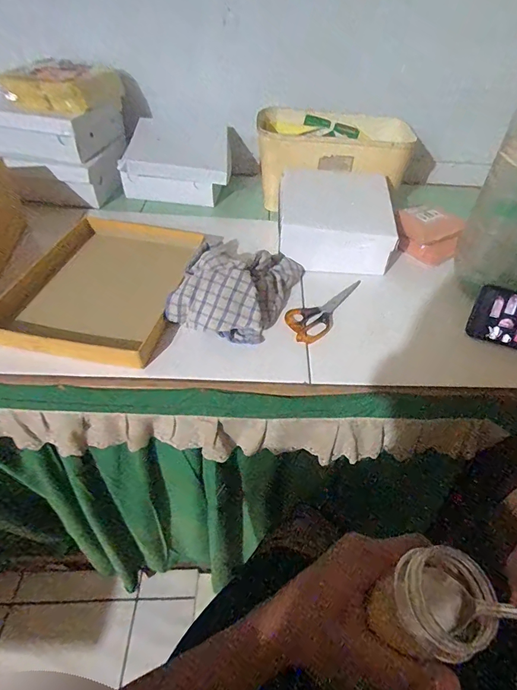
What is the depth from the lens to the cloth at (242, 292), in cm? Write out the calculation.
Opposite edges: (183, 274), (285, 307)
True size across the view: about 15.8 cm
Size in the image = sqrt((285 - 183)^2 + (307 - 274)^2) = 107 px
Focal length: about 390 px
Distance from the camera = focal length * true size / size in the image = 390 * 15.8 / 107 = 57.6 cm
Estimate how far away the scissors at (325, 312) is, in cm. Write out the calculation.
Opposite edges: (284, 316), (360, 282)
True size across the view: about 12.8 cm
Size in the image = sqrt((360 - 284)^2 + (316 - 282)^2) = 83 px
Distance from the camera = focal length * true size / size in the image = 390 * 12.8 / 83 = 60.1 cm
